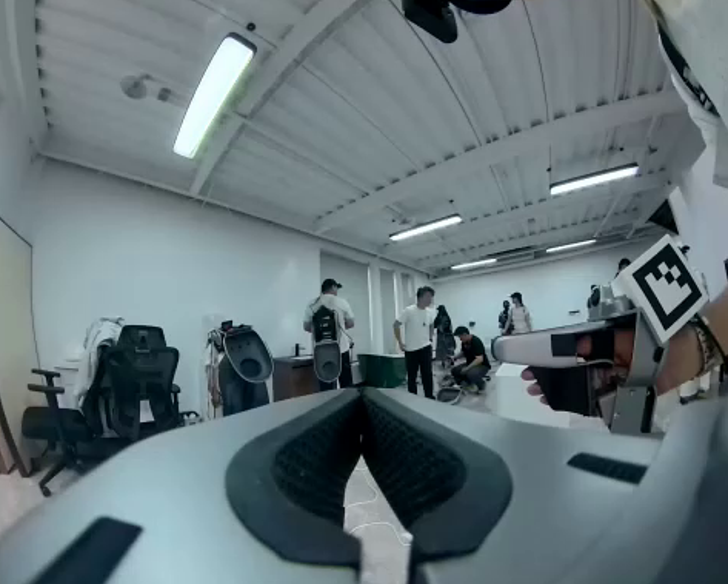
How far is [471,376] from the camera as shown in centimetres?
354.3

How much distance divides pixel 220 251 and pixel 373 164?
2.317 meters

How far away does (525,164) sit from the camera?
2.378 m

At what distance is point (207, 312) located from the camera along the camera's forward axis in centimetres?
262.7

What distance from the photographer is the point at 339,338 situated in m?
2.770

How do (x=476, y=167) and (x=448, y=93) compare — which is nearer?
(x=448, y=93)

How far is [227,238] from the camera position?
293.5cm

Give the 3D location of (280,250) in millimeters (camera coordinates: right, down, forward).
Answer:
(-1357, -672, 3622)

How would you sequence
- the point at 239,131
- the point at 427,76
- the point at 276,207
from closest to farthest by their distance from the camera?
the point at 427,76
the point at 239,131
the point at 276,207

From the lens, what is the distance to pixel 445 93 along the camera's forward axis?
153.0cm

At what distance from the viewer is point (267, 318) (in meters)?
3.290

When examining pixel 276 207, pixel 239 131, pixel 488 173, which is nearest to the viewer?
pixel 239 131

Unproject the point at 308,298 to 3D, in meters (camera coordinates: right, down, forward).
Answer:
(-0.955, 0.111, 3.941)

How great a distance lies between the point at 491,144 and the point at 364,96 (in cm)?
146.7

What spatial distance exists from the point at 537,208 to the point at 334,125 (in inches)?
143.80

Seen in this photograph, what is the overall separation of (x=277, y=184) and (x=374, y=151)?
1388 mm

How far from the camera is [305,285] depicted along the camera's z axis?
3923 mm

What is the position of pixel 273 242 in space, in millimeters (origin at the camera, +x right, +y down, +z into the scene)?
(-1461, -785, 3533)

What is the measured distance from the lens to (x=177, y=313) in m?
2.337

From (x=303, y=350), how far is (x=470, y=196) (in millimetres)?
3591

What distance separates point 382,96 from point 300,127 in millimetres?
837

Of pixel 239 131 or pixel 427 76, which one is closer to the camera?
pixel 427 76

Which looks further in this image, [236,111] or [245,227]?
[245,227]
